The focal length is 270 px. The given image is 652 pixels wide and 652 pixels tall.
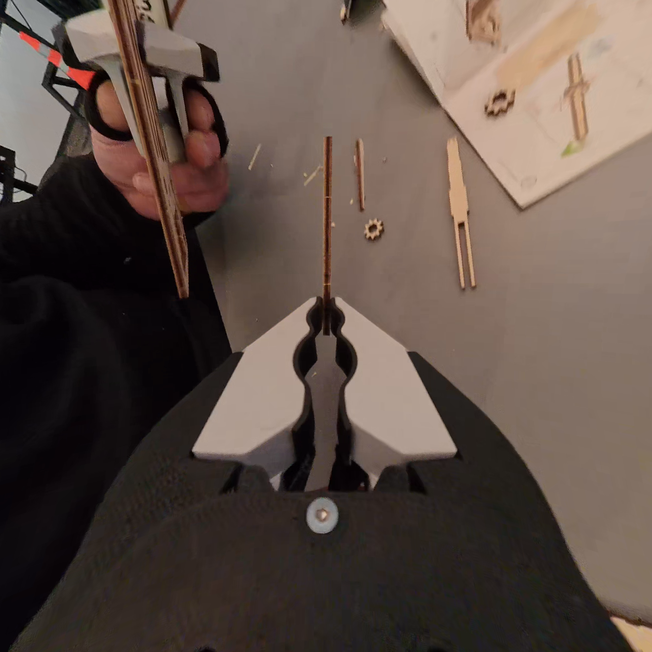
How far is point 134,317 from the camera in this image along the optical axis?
279mm

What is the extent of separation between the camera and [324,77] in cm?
23.7

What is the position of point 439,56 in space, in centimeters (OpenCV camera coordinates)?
(6.6, -15.8, 16.0)

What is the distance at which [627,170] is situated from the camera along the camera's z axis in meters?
0.12

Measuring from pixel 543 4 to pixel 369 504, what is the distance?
0.24 meters

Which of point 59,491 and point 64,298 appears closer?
point 59,491

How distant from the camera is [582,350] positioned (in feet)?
0.40

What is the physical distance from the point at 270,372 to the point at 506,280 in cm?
13.1

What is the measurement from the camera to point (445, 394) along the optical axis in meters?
0.08

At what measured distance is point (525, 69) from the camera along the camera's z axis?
146mm

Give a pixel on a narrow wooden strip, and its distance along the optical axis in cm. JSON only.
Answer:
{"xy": [328, 219], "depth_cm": 15.1}

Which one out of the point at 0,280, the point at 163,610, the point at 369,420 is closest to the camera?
the point at 163,610

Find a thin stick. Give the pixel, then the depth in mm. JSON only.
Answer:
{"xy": [359, 172], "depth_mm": 198}

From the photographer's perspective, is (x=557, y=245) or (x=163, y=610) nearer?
(x=163, y=610)

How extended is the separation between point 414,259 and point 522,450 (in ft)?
0.38

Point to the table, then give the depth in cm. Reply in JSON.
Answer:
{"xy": [529, 352], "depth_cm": 13.4}

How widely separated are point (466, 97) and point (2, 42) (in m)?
5.32

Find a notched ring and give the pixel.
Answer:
(500, 104)

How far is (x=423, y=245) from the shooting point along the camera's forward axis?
17.0cm

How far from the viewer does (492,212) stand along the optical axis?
0.494 feet

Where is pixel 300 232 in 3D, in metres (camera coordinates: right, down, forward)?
(-0.022, -0.080, 0.233)

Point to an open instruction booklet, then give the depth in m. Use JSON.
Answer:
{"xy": [529, 70], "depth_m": 0.145}

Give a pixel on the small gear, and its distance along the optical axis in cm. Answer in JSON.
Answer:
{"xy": [373, 229], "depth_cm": 19.2}
